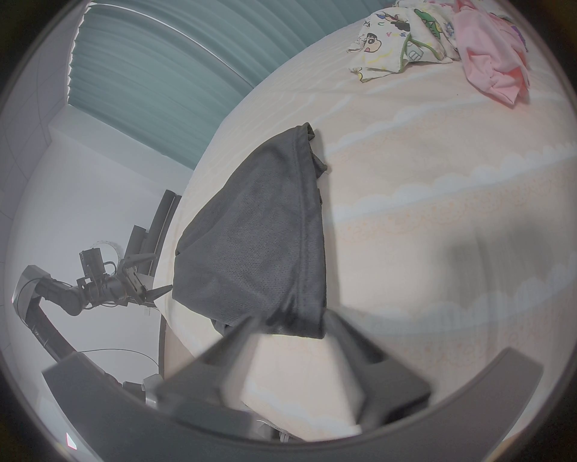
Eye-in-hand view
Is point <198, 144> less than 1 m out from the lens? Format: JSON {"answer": false}
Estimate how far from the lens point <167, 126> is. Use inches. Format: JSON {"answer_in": 56.2}
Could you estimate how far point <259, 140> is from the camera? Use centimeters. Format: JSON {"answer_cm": 28.9}
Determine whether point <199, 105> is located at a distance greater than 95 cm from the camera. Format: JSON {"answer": true}
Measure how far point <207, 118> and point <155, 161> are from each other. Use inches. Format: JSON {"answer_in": 40.7}
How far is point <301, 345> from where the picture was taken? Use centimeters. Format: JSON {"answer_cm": 9.4}
